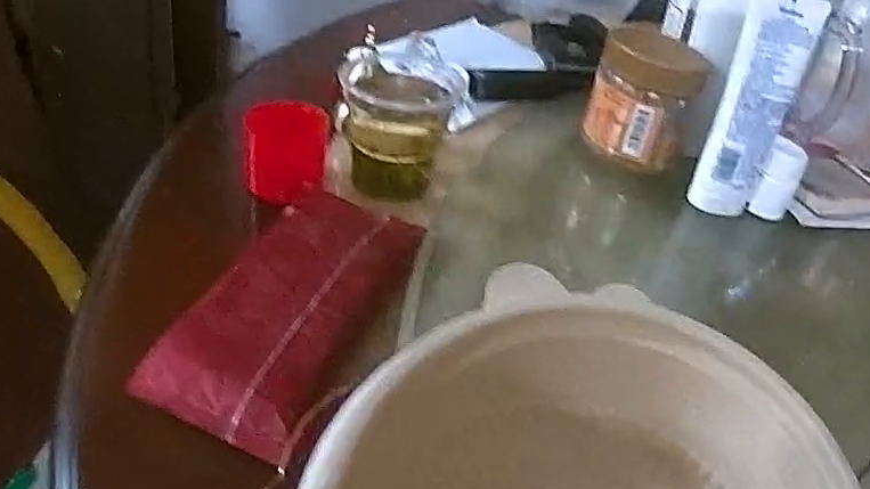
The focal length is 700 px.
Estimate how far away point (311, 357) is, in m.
0.315
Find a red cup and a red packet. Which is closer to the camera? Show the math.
Red cup: at (285, 145), depth ≈ 40.9 cm
Red packet: at (283, 316), depth ≈ 33.1 cm
Comparison: 33.1 < 40.9
Closer to the camera: red packet
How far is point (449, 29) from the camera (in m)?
0.629
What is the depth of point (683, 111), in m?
0.410
